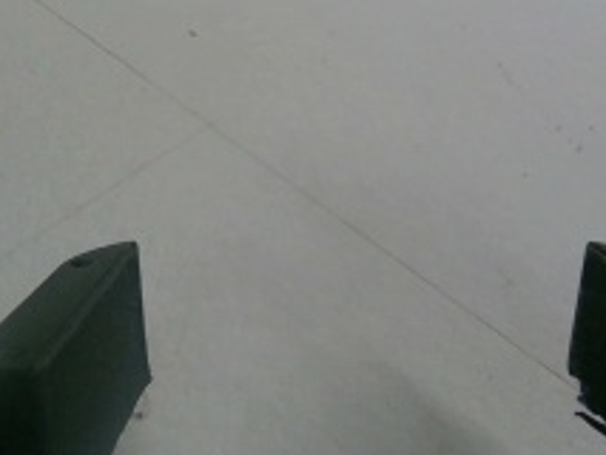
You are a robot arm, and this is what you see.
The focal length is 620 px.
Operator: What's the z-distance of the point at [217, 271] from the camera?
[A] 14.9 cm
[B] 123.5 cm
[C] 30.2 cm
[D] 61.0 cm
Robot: [A]
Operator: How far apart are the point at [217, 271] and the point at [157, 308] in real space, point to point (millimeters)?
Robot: 17 mm.
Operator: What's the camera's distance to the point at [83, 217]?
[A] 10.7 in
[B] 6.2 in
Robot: [B]
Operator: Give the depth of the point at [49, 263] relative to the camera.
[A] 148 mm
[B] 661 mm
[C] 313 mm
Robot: [A]
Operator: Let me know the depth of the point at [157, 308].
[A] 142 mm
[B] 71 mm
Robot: [A]
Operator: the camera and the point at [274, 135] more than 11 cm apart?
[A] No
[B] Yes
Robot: [B]
